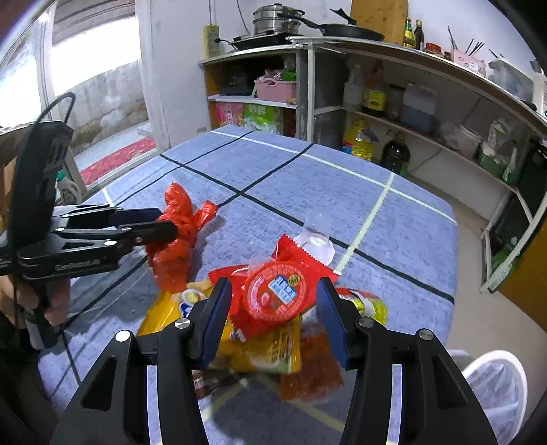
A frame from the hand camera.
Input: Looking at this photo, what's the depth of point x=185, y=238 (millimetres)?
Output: ~184 mm.
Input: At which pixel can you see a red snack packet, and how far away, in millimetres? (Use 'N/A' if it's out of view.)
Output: x=274, y=294, 125 mm
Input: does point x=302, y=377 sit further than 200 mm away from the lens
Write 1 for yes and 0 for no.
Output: 0
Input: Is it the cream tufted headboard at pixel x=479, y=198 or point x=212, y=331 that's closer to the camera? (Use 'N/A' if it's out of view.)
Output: N/A
